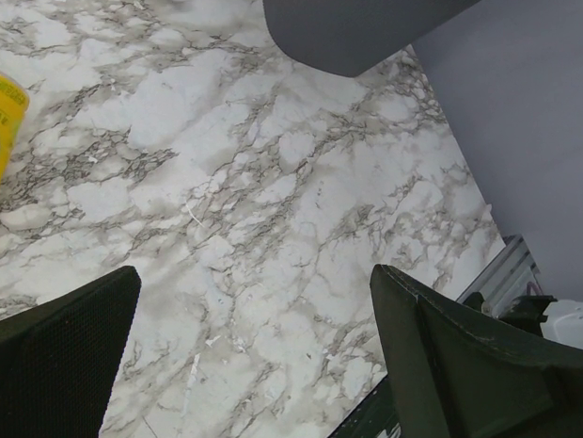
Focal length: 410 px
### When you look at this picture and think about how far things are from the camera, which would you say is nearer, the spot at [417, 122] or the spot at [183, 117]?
The spot at [183, 117].

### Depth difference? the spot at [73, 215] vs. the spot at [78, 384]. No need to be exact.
About 279 millimetres.

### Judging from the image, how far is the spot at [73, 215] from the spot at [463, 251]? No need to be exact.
About 621 millimetres.

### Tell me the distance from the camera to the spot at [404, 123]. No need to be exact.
About 720 millimetres.

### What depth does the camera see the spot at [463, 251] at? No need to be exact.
About 729 millimetres.

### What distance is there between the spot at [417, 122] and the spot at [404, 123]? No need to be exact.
About 38 millimetres.

